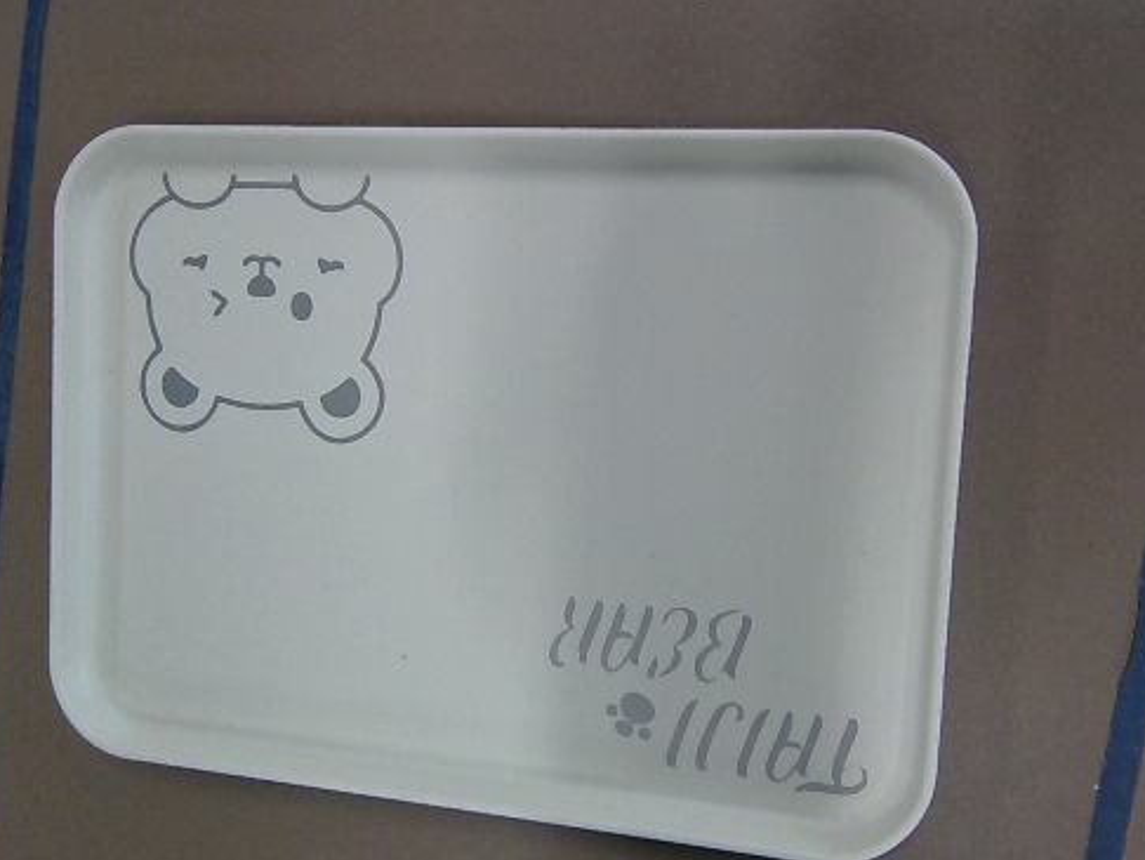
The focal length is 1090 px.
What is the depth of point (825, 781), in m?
0.344
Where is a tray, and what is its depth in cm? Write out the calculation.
Pixel: (505, 470)
Edge pixels: (51, 483), (956, 500)
Size in the image = sqrt((956 - 51)^2 + (500 - 483)^2) = 905 px
True size: about 30.9 cm
Depth = focal length * true size / size in the image = 1090 * 30.9 / 905 = 37.2 cm
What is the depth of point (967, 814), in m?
0.337
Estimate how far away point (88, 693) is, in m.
0.396
